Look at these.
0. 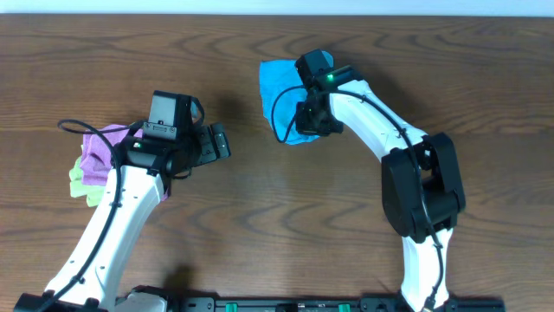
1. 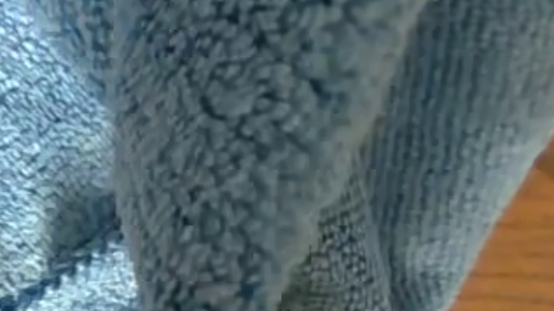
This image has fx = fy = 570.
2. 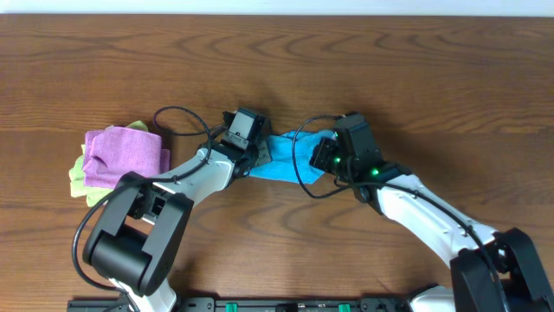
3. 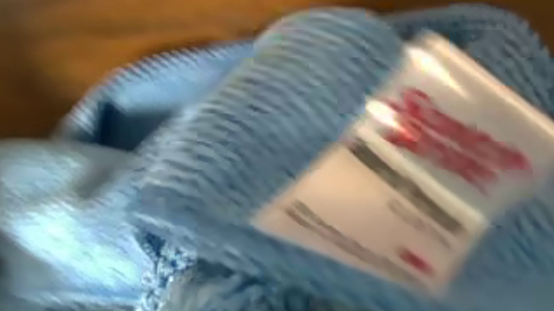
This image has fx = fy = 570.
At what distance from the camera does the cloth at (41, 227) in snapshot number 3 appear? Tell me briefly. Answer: 18.4 centimeters or so.
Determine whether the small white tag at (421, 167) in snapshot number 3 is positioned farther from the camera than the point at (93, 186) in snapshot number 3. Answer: no
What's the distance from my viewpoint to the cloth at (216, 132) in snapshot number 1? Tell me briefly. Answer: That's 7.6 centimeters.
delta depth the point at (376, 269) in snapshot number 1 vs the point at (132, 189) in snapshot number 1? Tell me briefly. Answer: About 2.8 centimeters further away.
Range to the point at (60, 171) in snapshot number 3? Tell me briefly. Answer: Its depth is about 18.4 centimeters.
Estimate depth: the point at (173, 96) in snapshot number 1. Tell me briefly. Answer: That's 7.8 centimeters.
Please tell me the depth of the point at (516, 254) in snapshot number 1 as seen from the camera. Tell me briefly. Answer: The camera is 12.7 centimeters from the point at (516, 254) in snapshot number 1.
